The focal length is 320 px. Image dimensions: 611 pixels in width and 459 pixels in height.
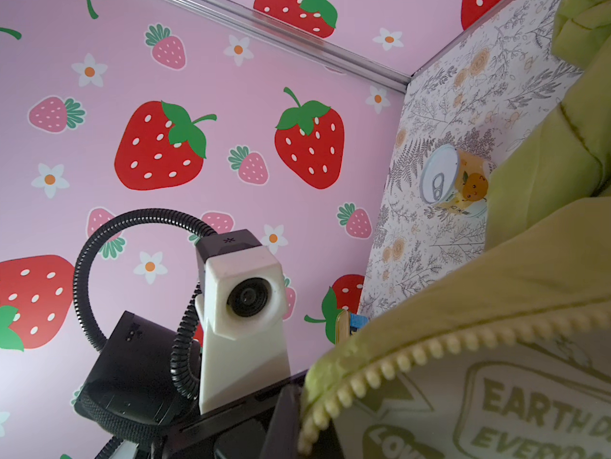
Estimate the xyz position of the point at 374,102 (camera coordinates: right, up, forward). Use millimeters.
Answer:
(166, 286, 774)

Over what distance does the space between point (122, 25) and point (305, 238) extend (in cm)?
56.1

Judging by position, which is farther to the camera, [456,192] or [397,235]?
[397,235]

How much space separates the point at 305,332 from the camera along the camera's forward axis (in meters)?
0.738

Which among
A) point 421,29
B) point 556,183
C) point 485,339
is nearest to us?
point 485,339

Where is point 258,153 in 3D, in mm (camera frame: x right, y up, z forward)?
(-105, 158, 711)

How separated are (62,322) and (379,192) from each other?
71.8cm

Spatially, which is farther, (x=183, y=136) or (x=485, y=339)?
(x=183, y=136)

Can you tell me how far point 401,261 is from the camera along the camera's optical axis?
56.9cm

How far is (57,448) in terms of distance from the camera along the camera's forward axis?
0.631 m

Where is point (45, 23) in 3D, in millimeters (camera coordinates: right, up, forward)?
(-509, 377, 618)

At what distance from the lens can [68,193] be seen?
630 mm

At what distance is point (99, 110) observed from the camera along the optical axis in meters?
0.641

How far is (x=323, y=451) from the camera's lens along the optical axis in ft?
0.228

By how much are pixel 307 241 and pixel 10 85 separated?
64.8 cm

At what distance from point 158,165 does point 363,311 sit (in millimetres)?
510

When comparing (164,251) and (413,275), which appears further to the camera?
(164,251)

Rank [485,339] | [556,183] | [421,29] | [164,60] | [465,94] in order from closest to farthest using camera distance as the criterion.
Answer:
1. [485,339]
2. [556,183]
3. [465,94]
4. [421,29]
5. [164,60]

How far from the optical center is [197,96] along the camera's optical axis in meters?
0.682

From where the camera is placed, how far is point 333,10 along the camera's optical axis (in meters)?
0.621

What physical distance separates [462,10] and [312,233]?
0.476m

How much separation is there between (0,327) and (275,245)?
541 mm

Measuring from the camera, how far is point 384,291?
23.75 inches
